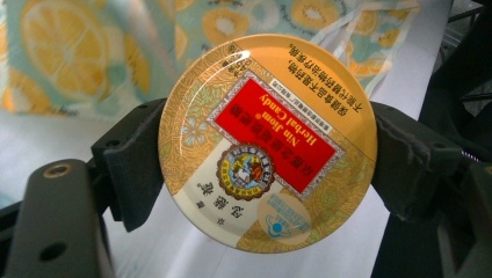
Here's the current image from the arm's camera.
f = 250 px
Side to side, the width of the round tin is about 7 centimetres.
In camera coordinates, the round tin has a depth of 8 centimetres.
